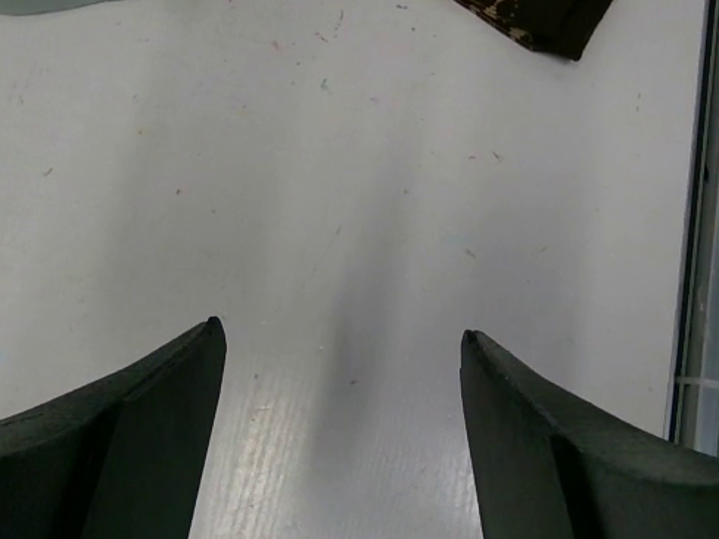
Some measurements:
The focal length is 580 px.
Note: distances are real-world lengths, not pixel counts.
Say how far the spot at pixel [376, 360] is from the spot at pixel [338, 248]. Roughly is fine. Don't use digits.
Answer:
six centimetres
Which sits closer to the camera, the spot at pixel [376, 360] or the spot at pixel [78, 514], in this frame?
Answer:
the spot at pixel [78, 514]
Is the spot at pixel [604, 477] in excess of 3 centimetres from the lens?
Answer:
yes
